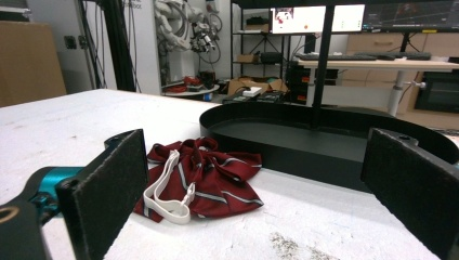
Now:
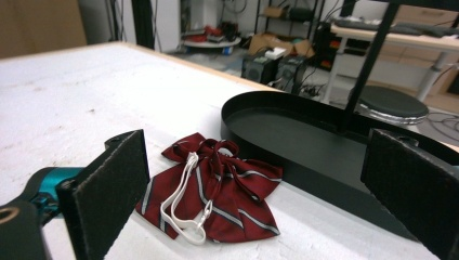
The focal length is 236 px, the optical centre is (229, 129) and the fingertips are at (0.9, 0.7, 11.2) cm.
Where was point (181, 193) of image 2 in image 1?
[164, 181]
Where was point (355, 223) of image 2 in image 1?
[336, 191]
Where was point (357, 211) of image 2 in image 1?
[337, 182]
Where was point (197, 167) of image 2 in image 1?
[179, 163]
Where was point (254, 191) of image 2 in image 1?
[236, 173]
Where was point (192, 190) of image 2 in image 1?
[175, 181]
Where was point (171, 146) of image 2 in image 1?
[153, 148]
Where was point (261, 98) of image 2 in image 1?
[237, 109]
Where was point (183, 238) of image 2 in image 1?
[168, 221]
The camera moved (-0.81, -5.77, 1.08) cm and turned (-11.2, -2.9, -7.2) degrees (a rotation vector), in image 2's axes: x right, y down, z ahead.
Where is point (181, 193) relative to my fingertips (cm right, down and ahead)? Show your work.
Same point in image 1: (164, 181)
Lens distortion: small
Without the rotation = (164, 181) rotated by (11.2, 2.9, 7.2) degrees = (175, 126)
Parallax in y = 126 - 193 = -67 px
Pixels from centre = 126 - 129 = -3 px
Depth = (focal length * move down - pixels from centre * move ahead) / parallax = (236 * (-5.77) - (-3) * 1.08) / (-67) = (-1361.72 - (-3.24)) / (-67) = -1358.48 / (-67) = 20.3 cm
Right of the camera = (x - centre x) * depth / focal length = (181 - 229) * 20.3 / 236 = -4.1 cm
Down from the camera = (y - centre y) * depth / focal length = (193 - 129) * 20.3 / 236 = 5.5 cm
From the fingertips = (right, down, depth) - fingertips = (-4.1, 5.5, 20.3) - (0.9, 0.7, 11.2) = (-5.0, 4.8, 9.1) cm
Would closing now pinch that exact spot? no
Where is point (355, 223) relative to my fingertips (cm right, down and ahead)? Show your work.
Same point in image 1: (336, 191)
Lens distortion: small
Without the rotation = (336, 191) rotated by (11.2, 2.9, 7.2) degrees = (341, 158)
Parallax in y = 158 - 223 = -65 px
Pixels from centre = 158 - 129 = 29 px
Depth = (focal length * move down - pixels from centre * move ahead) / parallax = (236 * (-5.77) - 29 * 1.08) / (-65) = (-1361.72 - 31.32) / (-65) = -1393.04 / (-65) = 21.4 cm
Right of the camera ≈ 11.6 cm
Down from the camera ≈ 8.6 cm
From the fingertips = (right, down, depth) - fingertips = (11.6, 8.6, 21.4) - (0.9, 0.7, 11.2) = (10.7, 7.9, 10.2) cm
Would closing now pinch that exact spot? no
